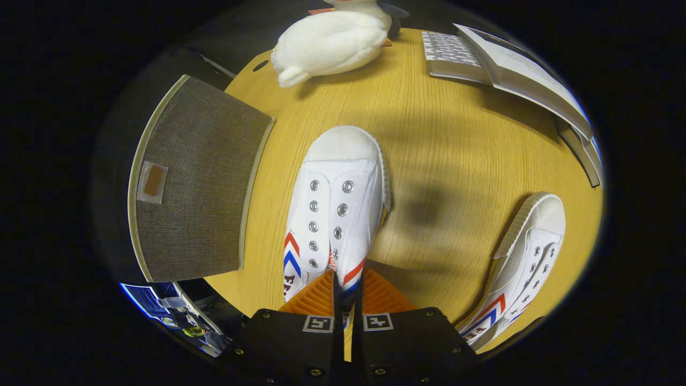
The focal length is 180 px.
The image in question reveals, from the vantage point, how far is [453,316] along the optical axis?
0.13m

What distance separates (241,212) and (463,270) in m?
0.29

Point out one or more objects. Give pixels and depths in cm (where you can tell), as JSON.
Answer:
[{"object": "white canvas shoe", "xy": [335, 206]}, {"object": "grey fabric box", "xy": [198, 177], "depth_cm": 13.9}]

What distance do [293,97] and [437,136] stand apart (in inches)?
8.70

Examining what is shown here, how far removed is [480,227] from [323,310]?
6.39 inches

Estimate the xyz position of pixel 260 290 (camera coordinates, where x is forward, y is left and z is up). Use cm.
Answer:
(20.7, 13.3, -15.7)

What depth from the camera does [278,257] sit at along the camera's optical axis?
20.1 cm

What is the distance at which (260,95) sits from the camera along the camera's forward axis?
0.26 meters

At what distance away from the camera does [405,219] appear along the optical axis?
16.2 centimetres

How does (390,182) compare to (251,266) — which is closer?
(390,182)

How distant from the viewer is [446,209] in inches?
5.97

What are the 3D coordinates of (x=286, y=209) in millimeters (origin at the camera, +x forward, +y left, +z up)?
(202, 75, -13)

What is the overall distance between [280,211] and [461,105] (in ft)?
0.90

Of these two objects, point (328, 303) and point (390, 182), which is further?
point (390, 182)

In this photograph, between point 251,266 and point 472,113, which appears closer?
point 472,113

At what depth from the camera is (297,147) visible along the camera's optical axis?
0.21m

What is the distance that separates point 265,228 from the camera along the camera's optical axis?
0.692 feet

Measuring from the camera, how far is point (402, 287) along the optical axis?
0.15 meters
